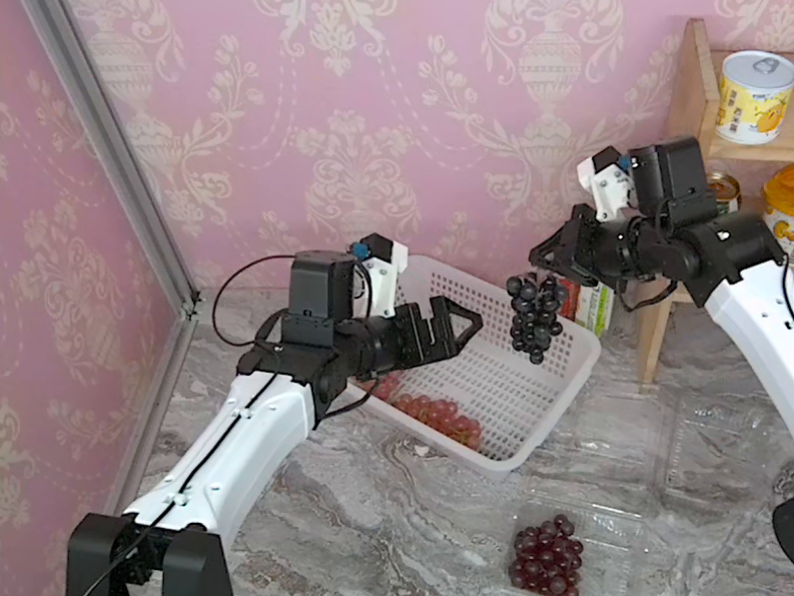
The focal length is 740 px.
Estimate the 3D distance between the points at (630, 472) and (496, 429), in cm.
19.6
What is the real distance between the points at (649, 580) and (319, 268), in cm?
55.5
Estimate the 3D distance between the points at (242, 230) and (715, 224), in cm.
80.3
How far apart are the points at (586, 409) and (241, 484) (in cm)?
63.3
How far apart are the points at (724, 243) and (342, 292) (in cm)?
34.7
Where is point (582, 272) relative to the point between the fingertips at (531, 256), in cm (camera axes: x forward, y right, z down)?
-8.3, 4.9, 2.8
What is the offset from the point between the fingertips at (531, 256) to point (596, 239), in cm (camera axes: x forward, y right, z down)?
-9.1, 6.2, -0.4
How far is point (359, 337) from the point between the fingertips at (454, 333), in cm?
15.3
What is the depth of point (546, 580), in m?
0.861
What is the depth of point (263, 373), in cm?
61.8
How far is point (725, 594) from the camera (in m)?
0.909
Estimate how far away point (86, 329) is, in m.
0.995
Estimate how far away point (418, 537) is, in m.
0.958
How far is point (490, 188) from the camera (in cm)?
110.5
